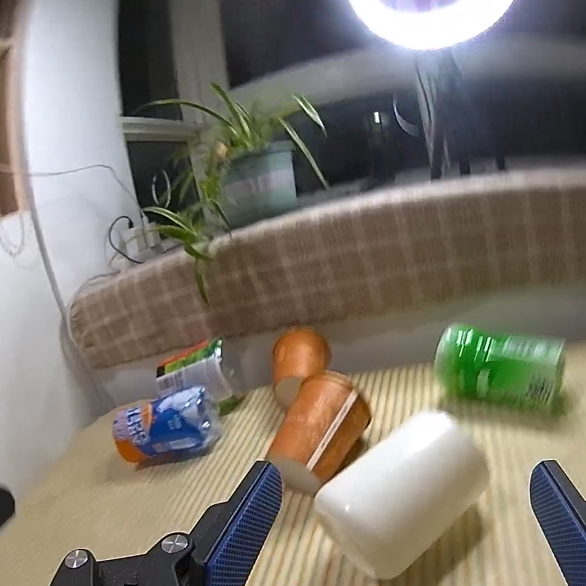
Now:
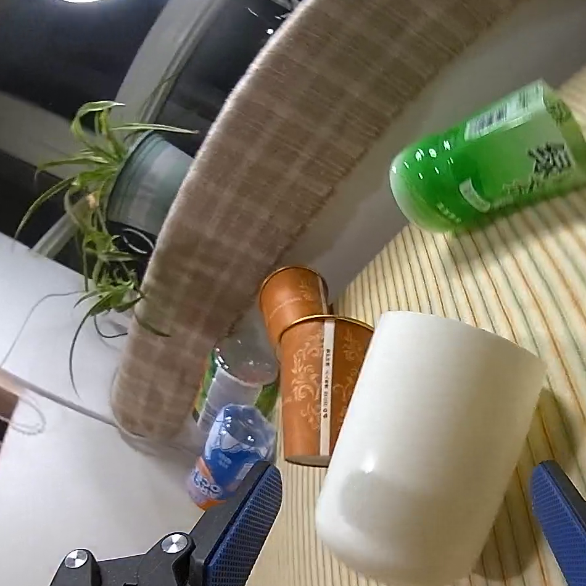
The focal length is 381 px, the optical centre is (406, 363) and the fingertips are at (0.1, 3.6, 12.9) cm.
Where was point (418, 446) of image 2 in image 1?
[425, 481]
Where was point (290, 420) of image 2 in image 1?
[293, 432]
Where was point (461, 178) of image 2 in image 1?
[483, 367]
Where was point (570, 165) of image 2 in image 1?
[548, 399]
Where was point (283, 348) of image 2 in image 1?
[309, 386]
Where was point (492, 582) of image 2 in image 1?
out of view
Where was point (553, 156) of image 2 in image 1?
[542, 389]
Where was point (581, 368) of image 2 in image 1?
[498, 501]
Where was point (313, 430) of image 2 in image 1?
[309, 448]
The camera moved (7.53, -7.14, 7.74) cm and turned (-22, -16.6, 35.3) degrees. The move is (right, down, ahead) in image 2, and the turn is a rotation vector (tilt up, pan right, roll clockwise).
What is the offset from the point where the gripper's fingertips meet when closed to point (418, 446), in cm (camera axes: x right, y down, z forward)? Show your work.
Match in image 1: (425, 481)
Lens distortion: small
Corrected for the turn = (425, 481) rotated by (22, 16.6, -35.3) degrees = (556, 273)
Shift in y = 273 - 446 = -173 px
Pixels from centre = 273 - 363 = -90 px
Depth = (focal length * move down - pixels from centre * move ahead) / shift = (381 * (-7.14) - (-90) * 7.74) / (-173) = (-2720.34 - (-696.6)) / (-173) = -2023.74 / (-173) = 11.7 cm
Right of the camera = (x - centre x) * depth / focal length = (418 - 406) * 11.7 / 381 = 0.4 cm
Down from the camera = (y - centre y) * depth / focal length = (446 - 363) * 11.7 / 381 = 2.5 cm
Offset = (right, down, depth) - fingertips = (0.4, 2.5, 11.7) - (0.1, 3.6, 12.9) = (0.3, -1.1, -1.2) cm
If I closed now, would that point be between the fingertips? maybe
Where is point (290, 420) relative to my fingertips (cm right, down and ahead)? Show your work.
Match in image 1: (293, 432)
Lens distortion: small
Corrected for the turn = (293, 432) rotated by (22, 16.6, -35.3) degrees = (416, 310)
Shift in x = 416 - 290 = 126 px
Pixels from centre = 416 - 406 = 10 px
Depth = (focal length * move right - pixels from centre * move ahead) / shift = (381 * 7.53 - 10 * 7.74) / 126 = (2868.93 - 77.4) / 126 = 2791.53 / 126 = 22.2 cm
Right of the camera: about -7.0 cm
Down from the camera: about 3.5 cm
Offset = (right, down, depth) - fingertips = (-7.0, 3.5, 22.2) - (0.1, 3.6, 12.9) = (-7.1, -0.1, 9.3) cm
If I closed now, would that point be between the fingertips? no
